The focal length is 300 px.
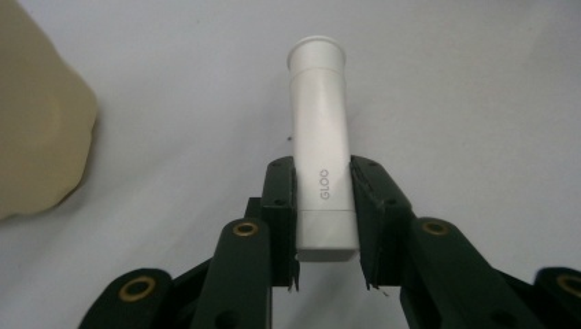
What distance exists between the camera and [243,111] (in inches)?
6.85

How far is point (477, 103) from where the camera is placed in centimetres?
16.7

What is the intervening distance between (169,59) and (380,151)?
0.15 m

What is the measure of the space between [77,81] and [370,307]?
18.0 cm

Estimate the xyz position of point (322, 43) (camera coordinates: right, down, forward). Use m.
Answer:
(0.011, -0.044, 0.107)

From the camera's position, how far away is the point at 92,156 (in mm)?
164

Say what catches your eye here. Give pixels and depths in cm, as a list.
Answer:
- white GLOO tube [319, 158]: 8.9 cm

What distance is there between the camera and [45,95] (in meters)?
0.13

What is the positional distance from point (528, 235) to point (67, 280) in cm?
20.2

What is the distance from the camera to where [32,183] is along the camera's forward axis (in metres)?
0.13

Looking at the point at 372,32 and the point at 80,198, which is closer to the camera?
the point at 80,198

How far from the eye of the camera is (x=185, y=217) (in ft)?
0.47

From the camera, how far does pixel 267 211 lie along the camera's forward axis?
75mm

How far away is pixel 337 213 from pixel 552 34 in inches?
8.42

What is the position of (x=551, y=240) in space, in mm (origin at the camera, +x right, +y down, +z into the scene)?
(111, 32, 126)

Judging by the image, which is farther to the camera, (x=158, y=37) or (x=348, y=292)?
(x=158, y=37)

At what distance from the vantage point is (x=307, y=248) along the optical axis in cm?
8.2

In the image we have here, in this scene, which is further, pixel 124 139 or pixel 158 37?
pixel 158 37
